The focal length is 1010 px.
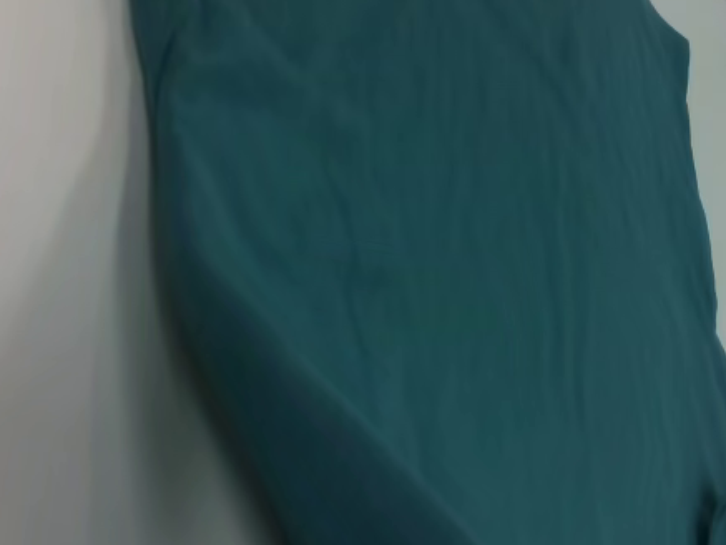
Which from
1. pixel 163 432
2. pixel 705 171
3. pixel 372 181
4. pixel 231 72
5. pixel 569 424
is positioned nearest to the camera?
pixel 163 432

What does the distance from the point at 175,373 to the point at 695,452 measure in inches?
15.72

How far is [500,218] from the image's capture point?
403mm

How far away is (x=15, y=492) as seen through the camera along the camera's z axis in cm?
18.0

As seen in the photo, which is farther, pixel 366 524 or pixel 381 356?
pixel 381 356

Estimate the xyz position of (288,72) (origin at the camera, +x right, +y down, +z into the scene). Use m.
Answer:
(-0.021, -0.055, 0.284)

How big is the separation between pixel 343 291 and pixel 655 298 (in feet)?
1.072

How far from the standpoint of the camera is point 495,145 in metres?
0.422

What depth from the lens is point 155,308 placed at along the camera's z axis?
0.732 feet

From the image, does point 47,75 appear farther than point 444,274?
No

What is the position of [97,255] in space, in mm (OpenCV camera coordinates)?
(-55, -4, 213)

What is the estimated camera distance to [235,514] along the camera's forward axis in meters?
0.225

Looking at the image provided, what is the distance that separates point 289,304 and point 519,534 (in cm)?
13.5

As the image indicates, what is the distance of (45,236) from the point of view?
0.667 feet

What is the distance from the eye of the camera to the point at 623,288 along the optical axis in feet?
1.699

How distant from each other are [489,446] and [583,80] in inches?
11.38

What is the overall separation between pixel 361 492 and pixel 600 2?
0.481 m

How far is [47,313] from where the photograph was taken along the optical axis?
19.8cm

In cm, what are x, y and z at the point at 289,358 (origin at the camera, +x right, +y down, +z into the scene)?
(-1.7, 2.0, 23.0)

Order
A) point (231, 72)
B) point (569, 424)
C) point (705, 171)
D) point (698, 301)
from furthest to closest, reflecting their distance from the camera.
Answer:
point (705, 171) → point (698, 301) → point (569, 424) → point (231, 72)

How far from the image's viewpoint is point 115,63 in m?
0.236

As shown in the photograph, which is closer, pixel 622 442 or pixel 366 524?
pixel 366 524

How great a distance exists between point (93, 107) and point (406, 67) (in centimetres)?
16.3
